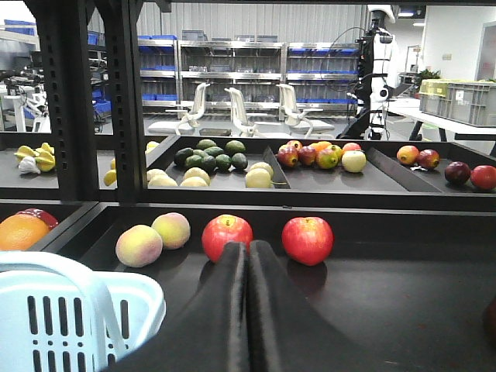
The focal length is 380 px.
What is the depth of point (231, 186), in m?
1.18
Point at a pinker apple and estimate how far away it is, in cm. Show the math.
Pixel: (307, 235)
Opposite edges: (282, 241), (333, 241)
Apparent size = 333 − 282 = 51 px
Real size ≈ 9.5 cm
Distance from the camera = focal length × real size / apparent size = 380 × 9.5 / 51 = 70.8 cm
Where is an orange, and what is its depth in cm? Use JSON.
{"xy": [21, 230], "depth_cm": 69.0}
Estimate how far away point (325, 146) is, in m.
1.47
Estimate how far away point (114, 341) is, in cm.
27.1
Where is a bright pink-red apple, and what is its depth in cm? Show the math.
Pixel: (226, 228)
Opposite edges: (202, 244), (250, 226)
Apparent size = √((250 − 202)² + (244 − 226)²) = 51 px
Real size ≈ 9.5 cm
Distance from the camera = focal length × real size / apparent size = 380 × 9.5 / 51 = 70.8 cm
